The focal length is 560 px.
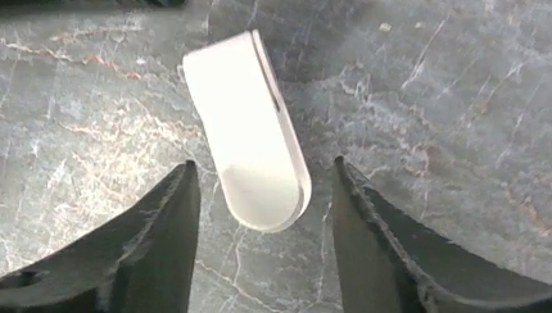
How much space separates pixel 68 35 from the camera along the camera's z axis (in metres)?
0.21

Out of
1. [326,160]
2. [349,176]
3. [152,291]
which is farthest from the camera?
[326,160]

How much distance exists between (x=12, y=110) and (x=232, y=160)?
0.10m

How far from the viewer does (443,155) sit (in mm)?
196

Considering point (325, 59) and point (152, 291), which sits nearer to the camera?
point (152, 291)

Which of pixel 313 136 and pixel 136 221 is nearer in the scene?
pixel 136 221

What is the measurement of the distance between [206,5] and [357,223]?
4.82 inches

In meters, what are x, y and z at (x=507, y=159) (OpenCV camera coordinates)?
(0.080, 0.001, 0.194)

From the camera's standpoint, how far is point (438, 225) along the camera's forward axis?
0.20 meters

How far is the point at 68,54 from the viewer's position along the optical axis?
8.17 inches

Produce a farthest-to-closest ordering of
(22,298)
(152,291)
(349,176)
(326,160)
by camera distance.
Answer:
1. (326,160)
2. (349,176)
3. (152,291)
4. (22,298)

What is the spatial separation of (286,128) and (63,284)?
0.358 ft

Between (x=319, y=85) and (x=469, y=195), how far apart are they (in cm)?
6.5

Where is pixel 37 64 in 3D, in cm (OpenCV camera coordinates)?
(-9.1, -3.5, 20.9)

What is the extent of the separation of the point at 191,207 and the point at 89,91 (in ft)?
0.31

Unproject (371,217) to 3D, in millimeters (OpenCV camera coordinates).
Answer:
(18, 11, 105)

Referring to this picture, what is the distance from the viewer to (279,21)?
0.20m

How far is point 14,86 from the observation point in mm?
209

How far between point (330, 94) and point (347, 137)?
17 millimetres

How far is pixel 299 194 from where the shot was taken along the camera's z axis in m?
0.16

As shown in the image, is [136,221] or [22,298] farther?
[136,221]

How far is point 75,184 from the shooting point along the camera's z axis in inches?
8.15

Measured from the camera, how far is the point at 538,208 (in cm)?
19.3
